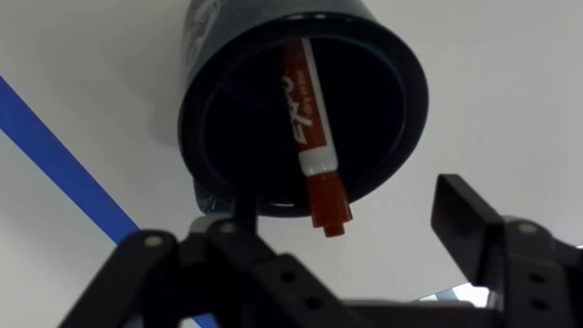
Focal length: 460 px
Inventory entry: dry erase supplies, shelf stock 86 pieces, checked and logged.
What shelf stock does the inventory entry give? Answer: 86 pieces
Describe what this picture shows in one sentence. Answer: A red Expo dry erase marker sticks out of a dark mug on a white surface with a strip of blue tape, with black gripper fingers in the foreground.
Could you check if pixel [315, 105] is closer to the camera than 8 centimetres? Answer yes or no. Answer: No
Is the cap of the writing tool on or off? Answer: The cap is on.
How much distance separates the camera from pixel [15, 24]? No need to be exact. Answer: 22 centimetres, roughly.
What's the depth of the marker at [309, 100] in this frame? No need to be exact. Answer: The marker at [309, 100] sits about 20 centimetres away.
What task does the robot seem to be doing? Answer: It seems to be putting a marker into a mug or taking it out.
